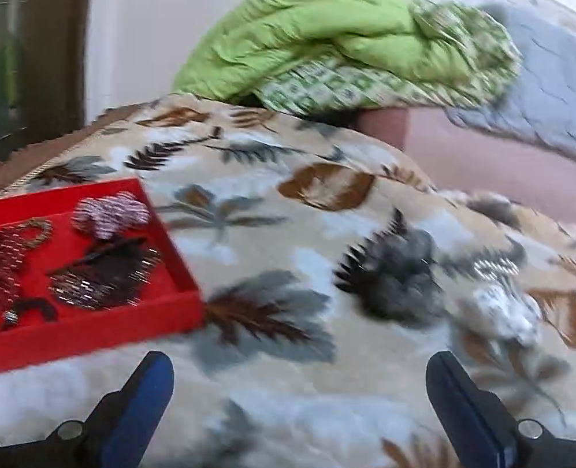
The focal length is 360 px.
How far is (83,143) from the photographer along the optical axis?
0.55m

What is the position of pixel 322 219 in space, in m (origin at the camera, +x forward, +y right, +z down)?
(0.464, 0.044, -0.019)

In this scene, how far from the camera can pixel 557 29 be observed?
1.956ft

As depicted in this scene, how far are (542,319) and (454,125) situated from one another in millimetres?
440

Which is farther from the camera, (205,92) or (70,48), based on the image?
(70,48)

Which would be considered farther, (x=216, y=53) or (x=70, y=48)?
(x=70, y=48)

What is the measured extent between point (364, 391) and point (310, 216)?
0.888 ft

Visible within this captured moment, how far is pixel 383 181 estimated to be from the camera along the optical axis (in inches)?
20.90

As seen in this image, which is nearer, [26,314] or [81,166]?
[26,314]

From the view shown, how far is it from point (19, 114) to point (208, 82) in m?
0.58

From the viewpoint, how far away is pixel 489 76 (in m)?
0.60

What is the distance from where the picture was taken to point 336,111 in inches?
27.44

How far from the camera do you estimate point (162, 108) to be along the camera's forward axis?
2.327 feet

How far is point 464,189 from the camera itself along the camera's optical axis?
0.65m

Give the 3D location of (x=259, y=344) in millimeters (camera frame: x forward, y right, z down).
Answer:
(264, -23, 85)

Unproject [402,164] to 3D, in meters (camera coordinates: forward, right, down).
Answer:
(0.620, 0.208, -0.128)

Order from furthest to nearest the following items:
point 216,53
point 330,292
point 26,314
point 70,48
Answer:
point 70,48 > point 216,53 > point 330,292 > point 26,314

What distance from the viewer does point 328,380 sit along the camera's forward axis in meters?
0.24

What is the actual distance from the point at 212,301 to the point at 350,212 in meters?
0.27

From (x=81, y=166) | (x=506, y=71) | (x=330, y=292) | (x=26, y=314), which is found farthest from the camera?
(x=506, y=71)

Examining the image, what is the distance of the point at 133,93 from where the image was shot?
3.398ft

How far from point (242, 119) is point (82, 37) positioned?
2.274 ft

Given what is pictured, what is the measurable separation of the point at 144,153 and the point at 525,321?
583mm
